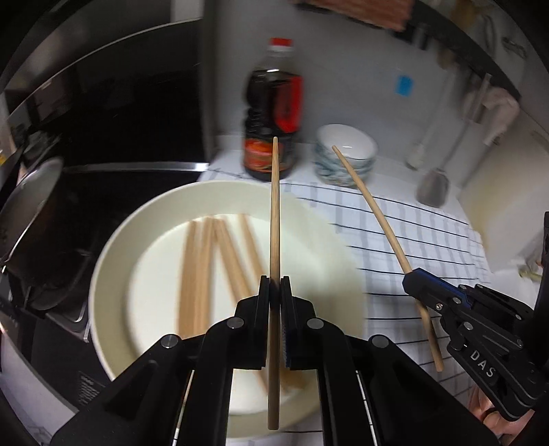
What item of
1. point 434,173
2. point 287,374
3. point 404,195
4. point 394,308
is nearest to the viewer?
point 287,374

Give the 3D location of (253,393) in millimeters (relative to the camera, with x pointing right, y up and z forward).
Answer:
(-22, -171, 171)

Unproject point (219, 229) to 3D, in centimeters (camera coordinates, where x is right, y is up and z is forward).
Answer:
(-7.6, 0.1, 28.4)

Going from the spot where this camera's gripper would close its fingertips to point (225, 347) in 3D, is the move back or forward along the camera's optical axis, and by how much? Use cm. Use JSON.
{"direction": "back", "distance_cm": 6.5}

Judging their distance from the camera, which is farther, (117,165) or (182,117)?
(117,165)

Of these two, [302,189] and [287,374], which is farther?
[302,189]

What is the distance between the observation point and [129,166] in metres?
0.388

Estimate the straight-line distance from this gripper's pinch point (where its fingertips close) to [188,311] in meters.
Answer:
0.139

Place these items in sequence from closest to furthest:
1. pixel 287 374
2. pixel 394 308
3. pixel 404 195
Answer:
pixel 287 374 < pixel 394 308 < pixel 404 195

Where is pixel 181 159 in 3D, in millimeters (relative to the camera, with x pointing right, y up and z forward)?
(-194, 145, 391)

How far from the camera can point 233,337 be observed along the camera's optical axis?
0.073 meters

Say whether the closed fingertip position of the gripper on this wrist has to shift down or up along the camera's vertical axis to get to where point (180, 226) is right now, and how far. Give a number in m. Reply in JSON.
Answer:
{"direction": "up", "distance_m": 0.039}

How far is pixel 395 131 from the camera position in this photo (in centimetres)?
38.1

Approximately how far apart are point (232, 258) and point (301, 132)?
31.2 centimetres

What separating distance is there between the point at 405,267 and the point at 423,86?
1.331 feet

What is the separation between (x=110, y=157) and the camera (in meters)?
0.371

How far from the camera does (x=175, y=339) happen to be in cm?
6.6

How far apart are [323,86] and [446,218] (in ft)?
1.306

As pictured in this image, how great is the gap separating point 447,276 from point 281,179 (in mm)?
390

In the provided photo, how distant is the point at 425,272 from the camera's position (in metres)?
0.129

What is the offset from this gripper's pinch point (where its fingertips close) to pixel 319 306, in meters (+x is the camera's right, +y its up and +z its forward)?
(0.055, -0.059, 0.111)

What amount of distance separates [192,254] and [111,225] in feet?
0.619

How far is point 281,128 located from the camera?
31.9 cm

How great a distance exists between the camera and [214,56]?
281 mm

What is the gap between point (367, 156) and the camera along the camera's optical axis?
0.331 meters

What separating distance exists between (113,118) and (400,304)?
63.5 cm

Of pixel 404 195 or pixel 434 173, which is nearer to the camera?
pixel 434 173
